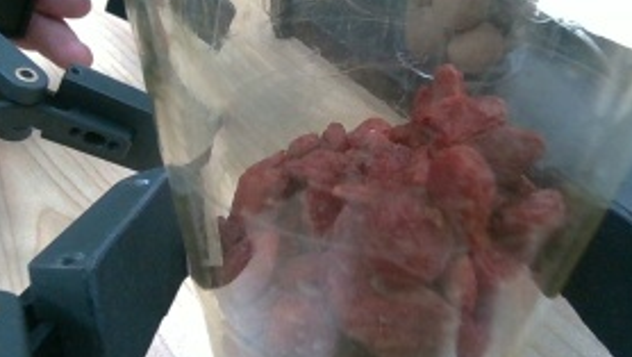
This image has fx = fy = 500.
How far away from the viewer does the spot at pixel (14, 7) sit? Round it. That's 8 inches.
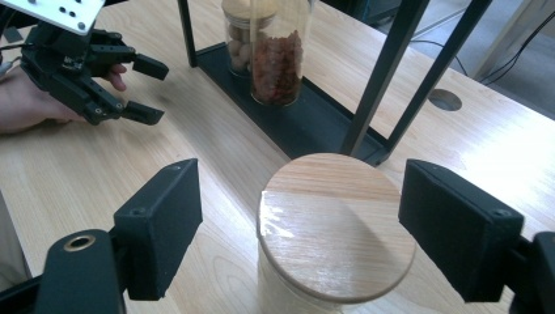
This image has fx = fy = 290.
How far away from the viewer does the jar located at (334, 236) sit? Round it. That's 4 inches.
